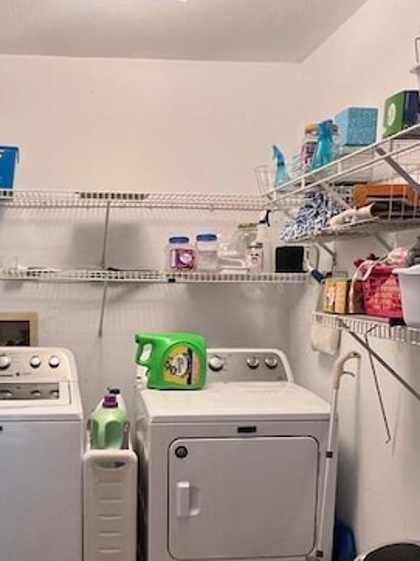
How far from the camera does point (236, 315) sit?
320 cm

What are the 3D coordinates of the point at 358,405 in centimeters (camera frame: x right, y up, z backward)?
(58, -52, -251)

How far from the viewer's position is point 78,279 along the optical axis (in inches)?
117

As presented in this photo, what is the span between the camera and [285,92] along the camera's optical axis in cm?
334

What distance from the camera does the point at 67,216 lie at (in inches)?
119

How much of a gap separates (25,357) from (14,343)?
0.79 feet

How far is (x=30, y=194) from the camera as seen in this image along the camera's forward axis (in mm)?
2704

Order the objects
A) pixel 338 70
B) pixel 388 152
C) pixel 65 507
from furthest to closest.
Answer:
pixel 338 70 > pixel 65 507 > pixel 388 152

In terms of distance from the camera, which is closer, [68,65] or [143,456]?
[143,456]

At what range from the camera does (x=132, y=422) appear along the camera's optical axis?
2891 mm

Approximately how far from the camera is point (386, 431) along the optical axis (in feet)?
7.46

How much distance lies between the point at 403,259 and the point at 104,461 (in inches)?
51.0

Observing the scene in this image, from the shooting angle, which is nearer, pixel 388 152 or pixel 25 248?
pixel 388 152

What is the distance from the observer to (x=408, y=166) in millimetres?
2207

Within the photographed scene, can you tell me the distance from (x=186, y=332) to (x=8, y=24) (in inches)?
63.3

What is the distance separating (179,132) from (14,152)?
88 centimetres

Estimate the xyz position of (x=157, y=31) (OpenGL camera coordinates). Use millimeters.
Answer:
(-257, 1054, -2864)

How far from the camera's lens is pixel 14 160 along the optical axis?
2.68 meters

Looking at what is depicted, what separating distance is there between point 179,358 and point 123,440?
47 cm

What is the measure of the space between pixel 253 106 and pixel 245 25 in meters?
0.50

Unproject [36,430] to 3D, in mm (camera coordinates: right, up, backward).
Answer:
(-669, -577, -2202)

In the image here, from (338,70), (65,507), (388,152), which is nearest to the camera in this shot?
(388,152)
